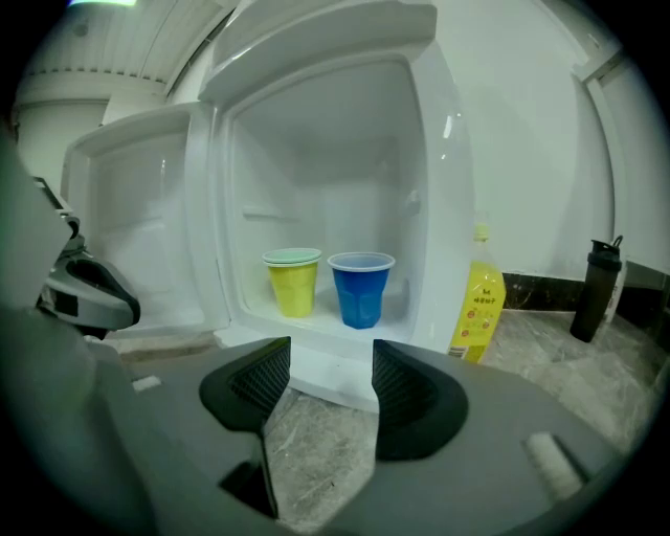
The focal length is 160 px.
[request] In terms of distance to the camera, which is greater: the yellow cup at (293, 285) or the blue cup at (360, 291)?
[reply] That would be the yellow cup.
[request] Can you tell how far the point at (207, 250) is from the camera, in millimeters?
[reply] Close to 181 millimeters.
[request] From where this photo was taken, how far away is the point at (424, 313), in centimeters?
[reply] Around 11.9 centimeters.
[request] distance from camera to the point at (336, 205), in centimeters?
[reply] Around 29.0 centimeters.
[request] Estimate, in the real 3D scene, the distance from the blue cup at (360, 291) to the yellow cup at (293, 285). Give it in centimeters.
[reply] The distance is about 7.9 centimeters.
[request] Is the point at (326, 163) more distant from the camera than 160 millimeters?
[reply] yes
